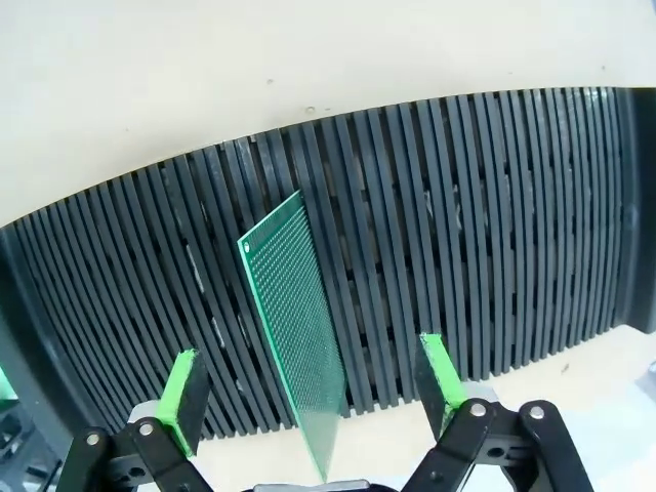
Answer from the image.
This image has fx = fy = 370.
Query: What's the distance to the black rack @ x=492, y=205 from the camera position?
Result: Approx. 0.190 m
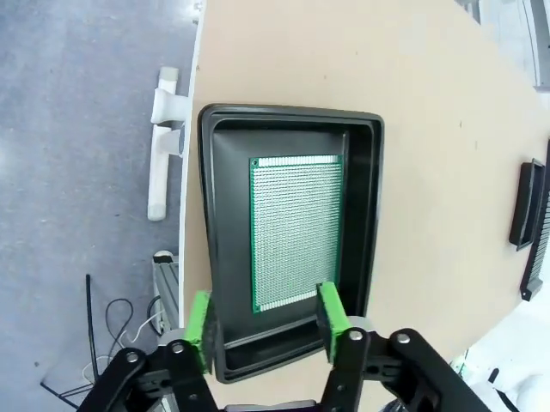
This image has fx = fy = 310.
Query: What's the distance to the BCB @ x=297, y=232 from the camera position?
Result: Approx. 0.238 m
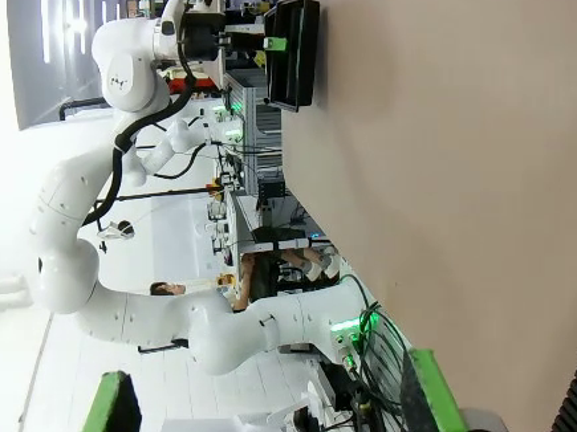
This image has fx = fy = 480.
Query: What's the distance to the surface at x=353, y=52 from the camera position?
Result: Approx. 0.623 m
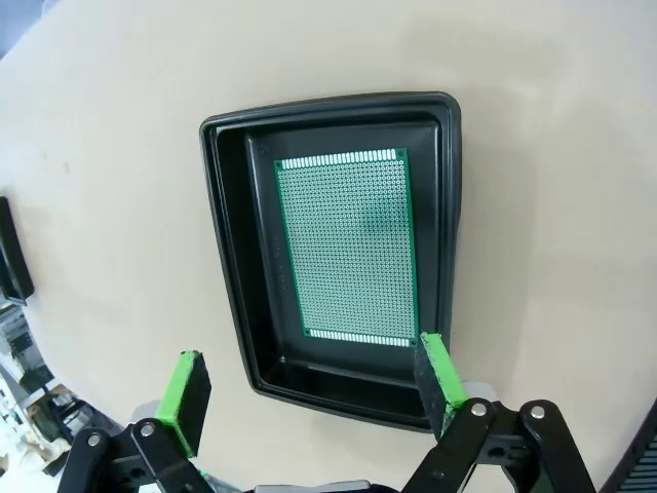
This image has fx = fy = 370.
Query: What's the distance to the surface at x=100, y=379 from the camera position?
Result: Approx. 0.452 m
